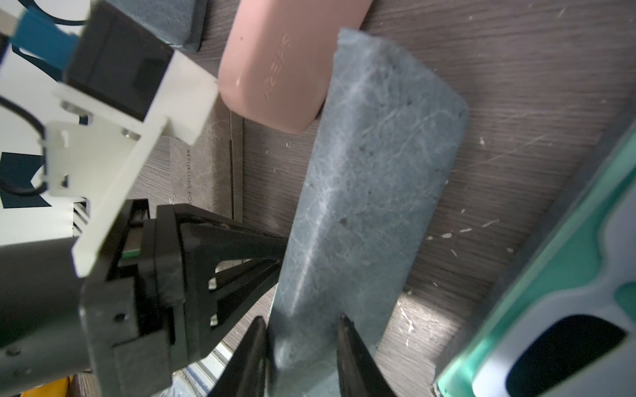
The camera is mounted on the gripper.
**Question:** Give me the direct distance from the point at [52, 320] to the felt lid seen at [372, 171].
**Answer:** 12.7 cm

**Question:** Need the camera-distance difference: the point at [508, 130] minus the felt lid seen at [372, 171].
**Answer:** 3.1 cm

**Question:** Determine whether the point at [229, 255] is positioned at a distance of less than 25 cm from the camera. Reply YES or NO.
**Answer:** YES

